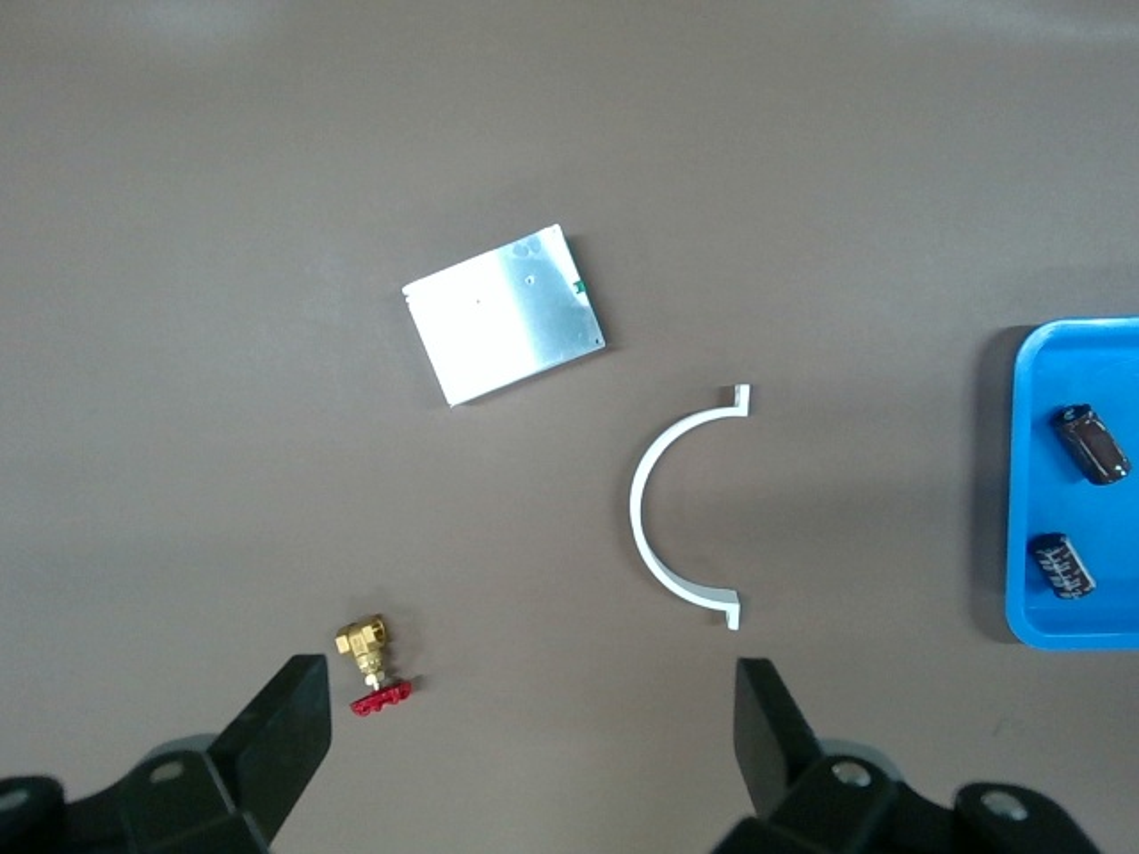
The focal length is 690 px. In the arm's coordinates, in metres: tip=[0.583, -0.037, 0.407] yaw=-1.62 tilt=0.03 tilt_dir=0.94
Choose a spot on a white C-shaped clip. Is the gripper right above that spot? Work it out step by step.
White C-shaped clip: pixel (709, 596)
Where the gripper would land: (578, 475)
Error right in the picture ≈ 0.105 m
Error up in the picture ≈ -0.099 m
Picture right, in the arm's axes = (cos(yaw), sin(yaw)) = (cos(-1.62), sin(-1.62)) = (-0.049, -0.999)
Picture up, in the arm's axes = (-sin(yaw), cos(yaw)) = (0.999, -0.049)
Move = error right × picture right + error up × picture up = 0.105 × (-0.049, -0.999) + (-0.099) × (0.999, -0.049) = (-0.104, -0.100) m
Goal = tip + move = (0.583, -0.037) + (-0.104, -0.100) = (0.479, -0.137) m
Length of the move = √((-0.104)² + (-0.100)²) = 0.144 m
Lined up (within 0.02 m)? 0.144 ≥ 0.02, so no
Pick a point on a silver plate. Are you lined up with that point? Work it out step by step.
Silver plate: pixel (504, 315)
Where the gripper would land: (578, 475)
Error right in the picture ≈ -0.052 m
Error up in the picture ≈ 0.129 m
Picture right, in the arm's axes = (cos(yaw), sin(yaw)) = (cos(-1.62), sin(-1.62)) = (-0.049, -0.999)
Picture up, in the arm's axes = (-sin(yaw), cos(yaw)) = (0.999, -0.049)
Move = error right × picture right + error up × picture up = -0.052 × (-0.049, -0.999) + 0.129 × (0.999, -0.049) = (0.131, 0.046) m
Goal = tip + move = (0.583, -0.037) + (0.131, 0.046) = (0.714, 0.009) m
Length of the move = √(0.131² + 0.046²) = 0.139 m
Lined up (within 0.02 m)? 0.139 ≥ 0.02, so no
